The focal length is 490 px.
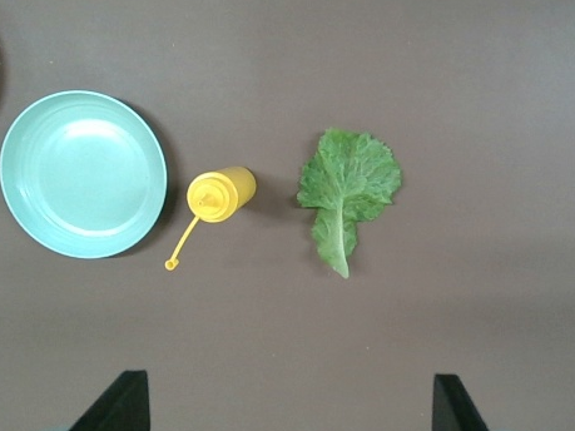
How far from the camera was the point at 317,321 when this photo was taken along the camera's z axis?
0.620 metres

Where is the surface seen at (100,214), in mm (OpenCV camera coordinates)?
(-227, -1, 613)

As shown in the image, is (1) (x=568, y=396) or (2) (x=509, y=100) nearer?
(2) (x=509, y=100)

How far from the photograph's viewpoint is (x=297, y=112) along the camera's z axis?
58.0 cm

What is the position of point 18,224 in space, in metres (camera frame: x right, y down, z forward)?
(-0.336, 0.012, 0.633)

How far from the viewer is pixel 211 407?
652mm

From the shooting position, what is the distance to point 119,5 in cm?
57.9

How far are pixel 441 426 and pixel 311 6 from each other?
1.711 feet

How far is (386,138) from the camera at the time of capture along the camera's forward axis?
57.6cm

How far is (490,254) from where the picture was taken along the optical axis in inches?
23.11

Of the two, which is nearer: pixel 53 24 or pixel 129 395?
pixel 129 395

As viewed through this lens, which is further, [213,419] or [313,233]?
[213,419]

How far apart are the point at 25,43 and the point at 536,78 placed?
609 millimetres

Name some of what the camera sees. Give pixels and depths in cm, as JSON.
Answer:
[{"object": "lettuce", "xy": [348, 188], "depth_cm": 57.0}]

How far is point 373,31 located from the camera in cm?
55.7

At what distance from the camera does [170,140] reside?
0.599m

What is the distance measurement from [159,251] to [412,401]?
380 millimetres

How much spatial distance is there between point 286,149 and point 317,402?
33.2cm
